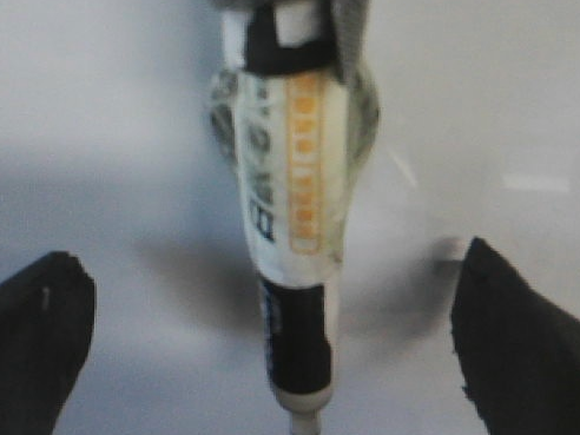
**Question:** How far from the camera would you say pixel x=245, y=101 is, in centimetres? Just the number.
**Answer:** 8.5

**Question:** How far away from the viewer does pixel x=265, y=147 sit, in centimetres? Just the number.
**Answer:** 8.7

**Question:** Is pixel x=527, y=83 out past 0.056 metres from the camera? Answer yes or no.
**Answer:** Yes

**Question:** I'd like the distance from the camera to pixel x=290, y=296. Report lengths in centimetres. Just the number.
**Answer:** 10.3

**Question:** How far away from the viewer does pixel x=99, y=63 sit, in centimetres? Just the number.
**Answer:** 10.3

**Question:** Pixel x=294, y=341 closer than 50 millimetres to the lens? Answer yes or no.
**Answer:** No

